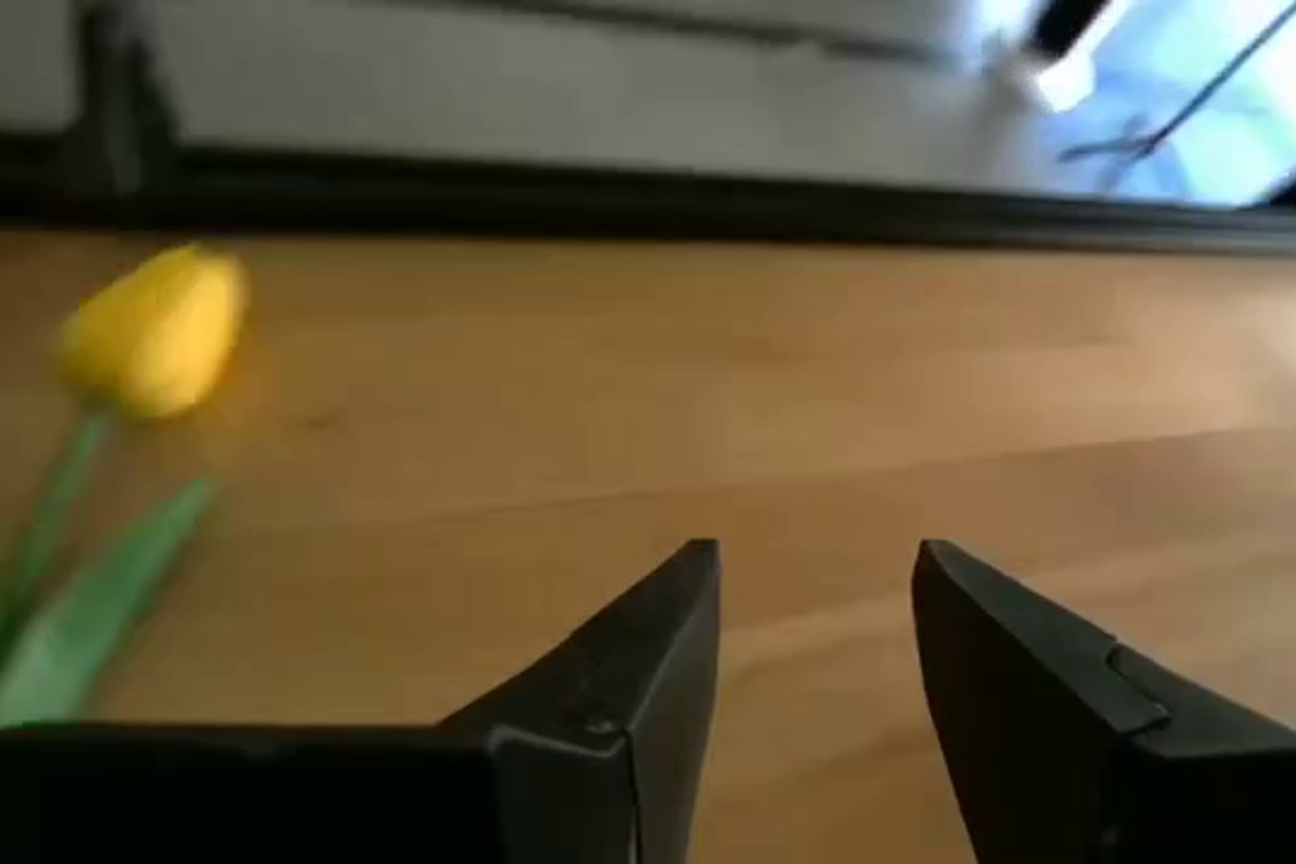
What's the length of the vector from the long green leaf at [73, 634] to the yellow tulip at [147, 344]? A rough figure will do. 71 millimetres.
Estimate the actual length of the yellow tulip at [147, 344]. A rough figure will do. 47 millimetres.
